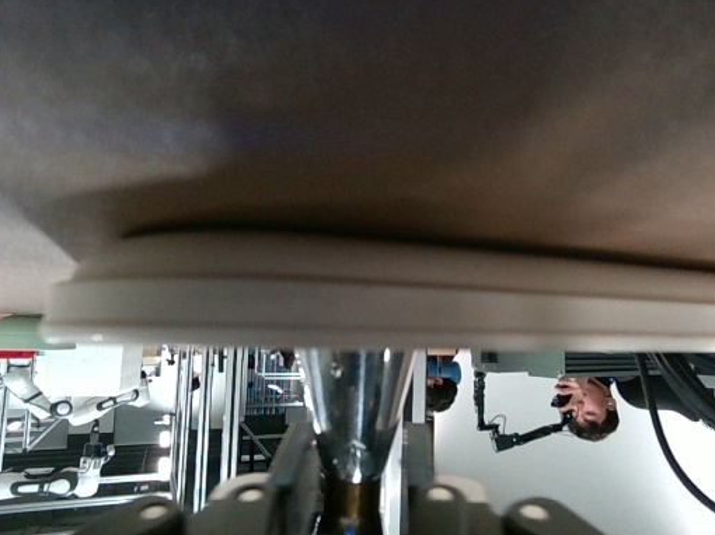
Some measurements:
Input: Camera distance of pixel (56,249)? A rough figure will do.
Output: Roughly 5 inches.
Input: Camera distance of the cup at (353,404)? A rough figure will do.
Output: Roughly 5 inches.
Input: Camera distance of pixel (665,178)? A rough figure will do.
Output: Roughly 2 inches.
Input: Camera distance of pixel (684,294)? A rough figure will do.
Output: Roughly 3 inches.
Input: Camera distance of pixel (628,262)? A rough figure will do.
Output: Roughly 3 inches.
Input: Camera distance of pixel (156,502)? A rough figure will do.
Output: Roughly 4 inches.
